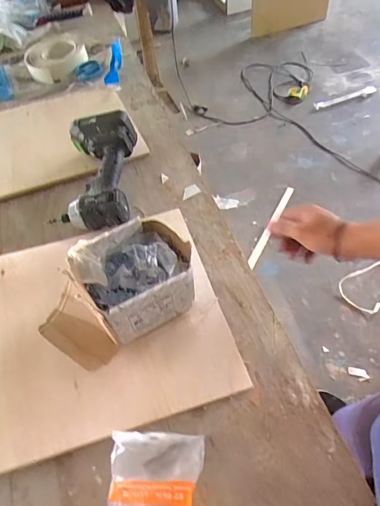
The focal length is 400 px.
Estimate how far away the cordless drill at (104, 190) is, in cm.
74.9
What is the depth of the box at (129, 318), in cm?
58.3
